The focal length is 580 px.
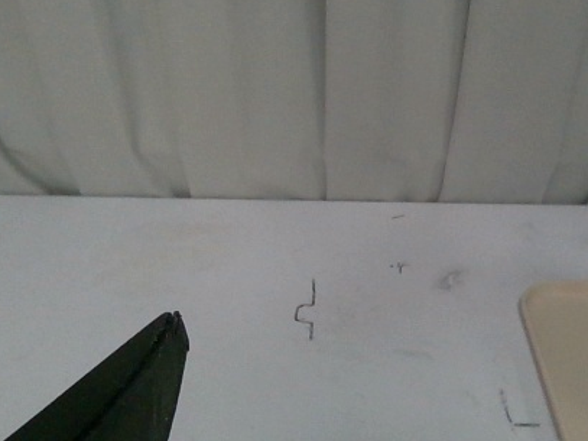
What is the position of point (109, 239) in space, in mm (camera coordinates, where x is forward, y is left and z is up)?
(579, 177, -18)

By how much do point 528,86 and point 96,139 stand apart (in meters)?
0.411

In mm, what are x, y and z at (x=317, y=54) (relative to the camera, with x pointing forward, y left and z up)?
(496, -20, 144)

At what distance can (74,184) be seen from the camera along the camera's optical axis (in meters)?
0.634

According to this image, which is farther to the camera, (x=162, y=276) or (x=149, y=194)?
(x=149, y=194)

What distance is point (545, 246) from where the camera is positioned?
531 millimetres

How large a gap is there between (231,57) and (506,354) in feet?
1.091

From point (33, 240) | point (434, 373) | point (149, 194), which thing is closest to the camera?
point (434, 373)

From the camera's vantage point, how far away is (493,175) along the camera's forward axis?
56.2cm

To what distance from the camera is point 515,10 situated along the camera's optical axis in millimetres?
445

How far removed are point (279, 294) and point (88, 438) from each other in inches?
16.72

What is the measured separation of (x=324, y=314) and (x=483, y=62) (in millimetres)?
252

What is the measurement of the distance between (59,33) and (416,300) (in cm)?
37.8

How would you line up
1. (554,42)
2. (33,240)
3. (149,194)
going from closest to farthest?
(554,42) < (33,240) < (149,194)

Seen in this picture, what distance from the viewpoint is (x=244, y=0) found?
469mm

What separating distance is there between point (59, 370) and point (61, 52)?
268 mm

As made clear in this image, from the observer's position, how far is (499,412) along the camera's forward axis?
15.09 inches

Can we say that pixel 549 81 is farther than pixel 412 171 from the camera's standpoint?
No

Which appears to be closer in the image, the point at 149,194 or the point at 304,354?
the point at 304,354

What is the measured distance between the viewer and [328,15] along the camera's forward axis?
0.465 m

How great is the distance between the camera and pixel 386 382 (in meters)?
0.412

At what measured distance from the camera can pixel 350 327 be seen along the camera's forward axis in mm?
460

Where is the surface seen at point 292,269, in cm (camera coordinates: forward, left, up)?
(52.4, 0.0, -4.4)
